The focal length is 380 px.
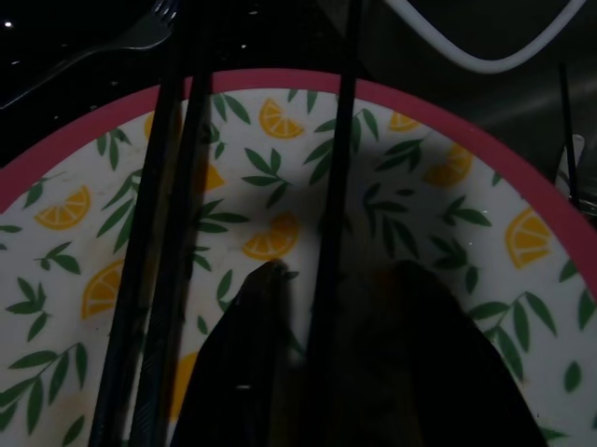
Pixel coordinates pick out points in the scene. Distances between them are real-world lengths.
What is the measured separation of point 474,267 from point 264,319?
6.4 centimetres

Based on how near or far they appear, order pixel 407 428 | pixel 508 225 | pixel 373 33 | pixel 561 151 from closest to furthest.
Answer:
pixel 407 428 → pixel 508 225 → pixel 373 33 → pixel 561 151

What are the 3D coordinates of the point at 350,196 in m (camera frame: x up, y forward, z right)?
(0.008, 0.120, 0.015)

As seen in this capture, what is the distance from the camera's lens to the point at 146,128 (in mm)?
138

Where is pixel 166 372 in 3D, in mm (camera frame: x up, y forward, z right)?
(-38, 95, -35)

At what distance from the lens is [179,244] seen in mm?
109

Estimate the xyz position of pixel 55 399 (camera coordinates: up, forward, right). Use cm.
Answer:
(-4.7, 9.9, -6.5)

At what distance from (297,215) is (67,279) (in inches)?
2.88

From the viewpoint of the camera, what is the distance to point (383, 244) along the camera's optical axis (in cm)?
11.5

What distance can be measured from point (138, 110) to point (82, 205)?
0.040 m

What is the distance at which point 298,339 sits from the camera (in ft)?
0.332

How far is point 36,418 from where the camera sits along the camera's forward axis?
97 mm

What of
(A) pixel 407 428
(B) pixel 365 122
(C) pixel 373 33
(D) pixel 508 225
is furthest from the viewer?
(C) pixel 373 33

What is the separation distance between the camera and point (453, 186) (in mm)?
119

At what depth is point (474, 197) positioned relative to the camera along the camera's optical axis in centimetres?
11.7

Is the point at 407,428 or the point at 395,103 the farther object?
the point at 395,103

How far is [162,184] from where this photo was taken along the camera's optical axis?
117 millimetres

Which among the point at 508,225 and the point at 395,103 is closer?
the point at 508,225

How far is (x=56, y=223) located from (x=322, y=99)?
0.101 metres

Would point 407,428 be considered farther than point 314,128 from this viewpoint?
No

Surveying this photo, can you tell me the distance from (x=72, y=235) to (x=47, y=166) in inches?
1.16

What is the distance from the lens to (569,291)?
0.106 meters
